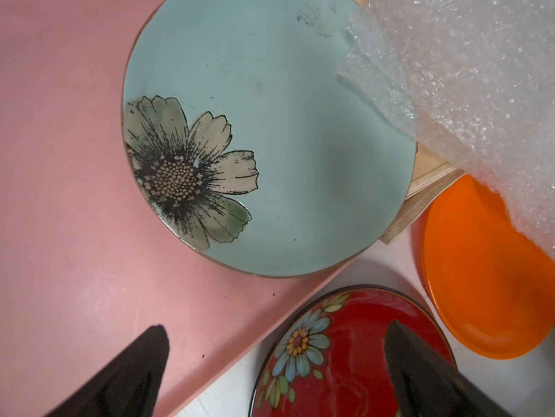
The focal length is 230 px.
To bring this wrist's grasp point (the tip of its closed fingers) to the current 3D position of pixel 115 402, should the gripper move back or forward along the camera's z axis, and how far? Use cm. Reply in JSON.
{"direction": "back", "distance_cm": 2.5}

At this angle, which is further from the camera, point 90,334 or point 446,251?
point 446,251

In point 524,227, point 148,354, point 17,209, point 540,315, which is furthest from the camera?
point 540,315

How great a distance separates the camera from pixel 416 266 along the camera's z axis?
200mm

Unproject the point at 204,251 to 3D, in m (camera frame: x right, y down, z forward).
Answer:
(-0.045, 0.024, 0.142)

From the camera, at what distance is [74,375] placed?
0.139 metres

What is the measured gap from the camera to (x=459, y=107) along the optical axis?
15.9 centimetres

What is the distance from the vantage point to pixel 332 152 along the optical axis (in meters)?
0.172

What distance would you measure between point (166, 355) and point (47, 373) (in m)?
0.091

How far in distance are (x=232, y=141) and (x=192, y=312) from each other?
111 mm

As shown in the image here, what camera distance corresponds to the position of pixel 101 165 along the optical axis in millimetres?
146

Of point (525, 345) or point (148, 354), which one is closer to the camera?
point (148, 354)

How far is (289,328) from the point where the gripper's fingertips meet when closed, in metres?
0.072

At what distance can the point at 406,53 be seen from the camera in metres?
0.159

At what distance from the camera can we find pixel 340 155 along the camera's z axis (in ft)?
0.564

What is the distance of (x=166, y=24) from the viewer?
14.5 centimetres

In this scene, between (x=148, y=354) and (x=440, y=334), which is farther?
(x=440, y=334)

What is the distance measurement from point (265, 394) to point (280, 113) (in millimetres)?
181

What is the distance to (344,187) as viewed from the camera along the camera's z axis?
17.0 cm

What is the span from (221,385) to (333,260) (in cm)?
10.6

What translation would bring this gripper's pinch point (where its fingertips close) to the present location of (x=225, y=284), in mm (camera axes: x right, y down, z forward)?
(-35, -1, 64)

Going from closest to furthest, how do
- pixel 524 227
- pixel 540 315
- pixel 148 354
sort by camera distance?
pixel 148 354 < pixel 524 227 < pixel 540 315

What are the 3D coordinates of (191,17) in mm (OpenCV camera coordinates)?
(-56, -116, 148)

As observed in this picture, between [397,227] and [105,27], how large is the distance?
0.243m

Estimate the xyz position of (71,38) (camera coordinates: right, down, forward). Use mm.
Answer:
(-132, -102, 145)

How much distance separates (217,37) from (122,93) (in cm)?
7.0

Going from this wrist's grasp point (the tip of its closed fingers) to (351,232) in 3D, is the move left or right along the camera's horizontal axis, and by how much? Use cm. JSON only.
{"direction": "right", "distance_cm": 5.3}
